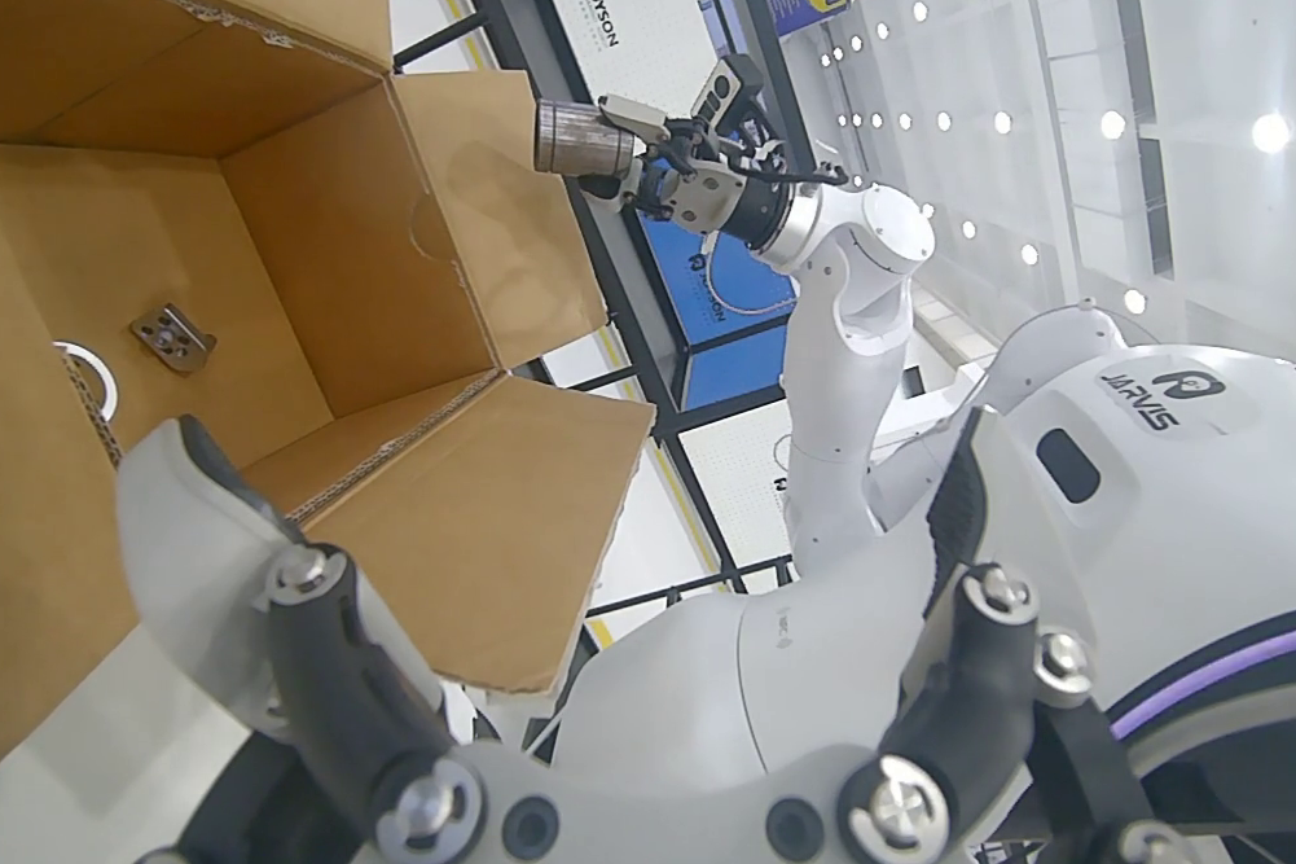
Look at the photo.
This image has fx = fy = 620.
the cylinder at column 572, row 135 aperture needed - 49 mm
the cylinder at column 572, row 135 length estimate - 72 mm
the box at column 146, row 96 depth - 337 mm
